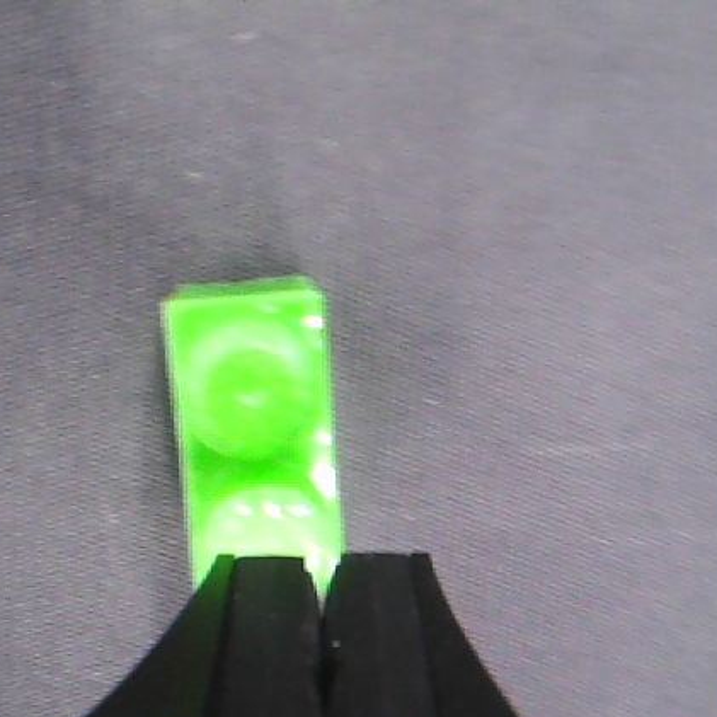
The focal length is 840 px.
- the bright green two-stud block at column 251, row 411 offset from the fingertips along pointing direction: 2 inches.
